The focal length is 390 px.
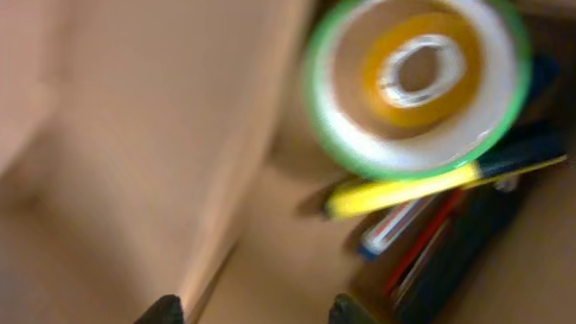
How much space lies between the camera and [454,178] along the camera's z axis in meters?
0.19

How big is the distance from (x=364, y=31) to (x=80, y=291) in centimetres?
29.4

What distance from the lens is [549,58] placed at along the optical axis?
192mm

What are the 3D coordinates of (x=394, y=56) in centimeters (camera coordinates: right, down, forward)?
(4.7, -4.7, 17.8)

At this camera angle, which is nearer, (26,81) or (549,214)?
(549,214)

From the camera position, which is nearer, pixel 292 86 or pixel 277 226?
pixel 292 86

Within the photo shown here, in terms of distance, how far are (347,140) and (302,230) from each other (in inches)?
3.67

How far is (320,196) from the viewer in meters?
0.24

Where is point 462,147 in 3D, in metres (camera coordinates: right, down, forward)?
(0.076, -0.006, 0.174)

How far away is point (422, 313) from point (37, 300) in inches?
12.28

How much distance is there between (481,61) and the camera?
0.551ft

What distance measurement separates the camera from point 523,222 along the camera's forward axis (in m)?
0.19

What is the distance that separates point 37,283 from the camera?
1.011ft

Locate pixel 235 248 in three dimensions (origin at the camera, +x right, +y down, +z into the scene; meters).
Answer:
(-0.037, 0.061, 0.266)

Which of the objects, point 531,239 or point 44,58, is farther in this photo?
point 44,58

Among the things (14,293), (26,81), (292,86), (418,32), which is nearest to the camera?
(418,32)

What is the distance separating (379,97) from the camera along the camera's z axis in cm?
18.5

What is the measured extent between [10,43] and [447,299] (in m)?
0.32

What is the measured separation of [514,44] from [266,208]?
0.522 ft

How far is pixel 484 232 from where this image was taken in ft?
0.68

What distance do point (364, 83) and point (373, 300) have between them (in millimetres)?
150

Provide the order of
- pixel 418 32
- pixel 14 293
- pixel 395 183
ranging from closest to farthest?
pixel 418 32
pixel 395 183
pixel 14 293

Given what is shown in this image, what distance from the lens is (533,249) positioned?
180 mm
